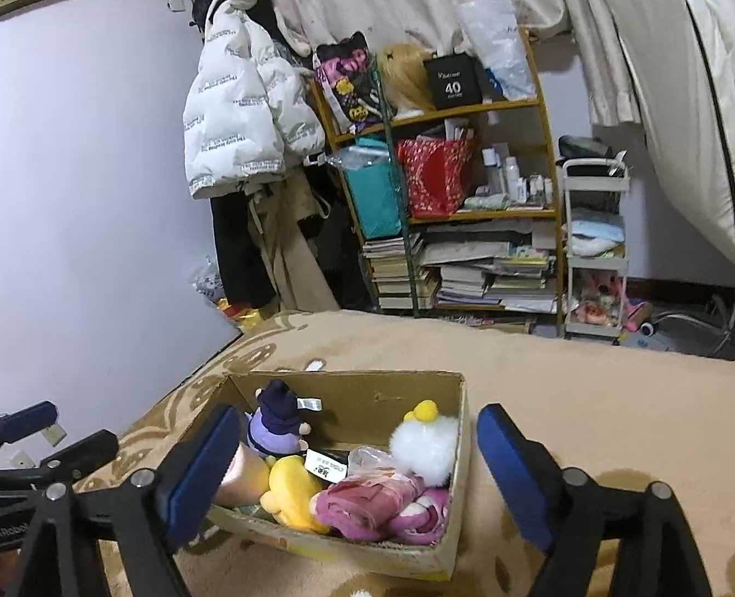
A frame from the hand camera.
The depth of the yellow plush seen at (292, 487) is 24 centimeters.
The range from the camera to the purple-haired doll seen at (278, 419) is 30 centimeters.
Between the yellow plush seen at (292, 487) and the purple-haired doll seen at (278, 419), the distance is 8 centimeters.
